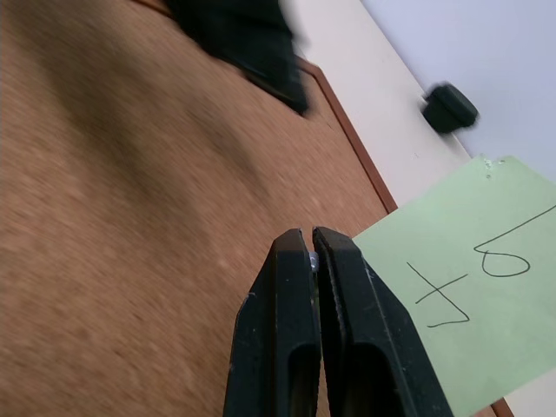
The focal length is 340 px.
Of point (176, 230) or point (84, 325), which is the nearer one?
point (84, 325)

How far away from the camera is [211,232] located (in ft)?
0.501

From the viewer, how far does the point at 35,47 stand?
0.149 m

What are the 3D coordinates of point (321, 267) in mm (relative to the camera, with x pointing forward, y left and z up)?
(84, -12, -14)

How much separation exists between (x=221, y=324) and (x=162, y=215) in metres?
0.050

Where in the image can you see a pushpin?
[311, 256]

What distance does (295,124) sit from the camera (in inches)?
10.01

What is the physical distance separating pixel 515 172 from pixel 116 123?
0.167 meters

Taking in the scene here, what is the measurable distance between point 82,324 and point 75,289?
11 mm

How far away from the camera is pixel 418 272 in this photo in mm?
111

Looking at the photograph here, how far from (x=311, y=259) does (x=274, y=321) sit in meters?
0.028

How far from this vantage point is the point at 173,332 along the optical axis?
119 millimetres

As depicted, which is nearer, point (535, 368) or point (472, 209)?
point (535, 368)

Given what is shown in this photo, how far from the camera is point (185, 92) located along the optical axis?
0.195 metres

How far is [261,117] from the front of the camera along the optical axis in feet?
0.752

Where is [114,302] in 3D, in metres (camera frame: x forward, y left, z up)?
(0.113, 0.052, -0.031)

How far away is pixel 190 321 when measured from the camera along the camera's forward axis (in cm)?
12.5

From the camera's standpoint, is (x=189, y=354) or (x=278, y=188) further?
(x=278, y=188)
